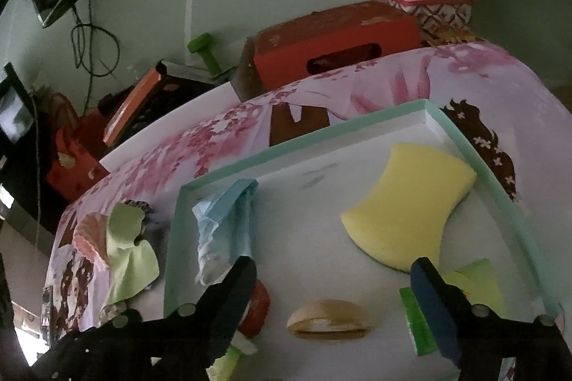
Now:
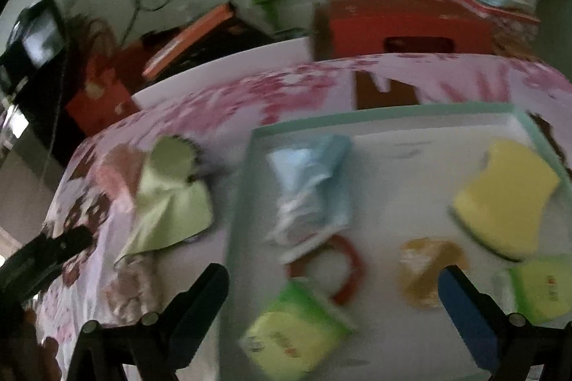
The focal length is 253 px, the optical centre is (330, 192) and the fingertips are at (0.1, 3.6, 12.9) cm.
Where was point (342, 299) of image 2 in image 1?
[248, 327]
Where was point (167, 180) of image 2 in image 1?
[122, 242]
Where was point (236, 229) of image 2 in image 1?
[171, 278]
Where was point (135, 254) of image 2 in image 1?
[111, 304]
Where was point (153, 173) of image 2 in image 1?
[112, 238]
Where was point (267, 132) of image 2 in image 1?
[193, 186]
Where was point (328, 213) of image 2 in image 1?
[233, 254]
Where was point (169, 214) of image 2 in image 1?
[131, 269]
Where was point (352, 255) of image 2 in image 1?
[258, 287]
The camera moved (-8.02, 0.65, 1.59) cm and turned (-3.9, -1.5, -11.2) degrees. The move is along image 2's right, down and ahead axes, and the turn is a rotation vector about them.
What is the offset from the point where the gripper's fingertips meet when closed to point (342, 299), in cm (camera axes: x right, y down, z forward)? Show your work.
Match in image 1: (248, 327)
Lens distortion: too large to triangulate
Estimated depth ≈ 15.2 cm
Right of the camera ≈ 0.7 cm
Down from the camera ≈ 6.9 cm
Offset = (right, down, depth) - fingertips = (0.7, 6.9, 15.2) - (0.1, 3.6, 12.9) = (0.6, 3.3, 2.3) cm
Would the fingertips close on that exact spot? no
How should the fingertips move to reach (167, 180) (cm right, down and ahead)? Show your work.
Match in image 1: (122, 242)
Lens distortion: too large to triangulate
Estimated depth ≈ 19.7 cm
Right of the camera ≈ -15.1 cm
Down from the camera ≈ -1.1 cm
Offset = (right, down, depth) - fingertips = (-15.1, -1.1, 19.7) - (0.1, 3.6, 12.9) = (-15.2, -4.7, 6.8) cm
Would the fingertips close on that exact spot? no
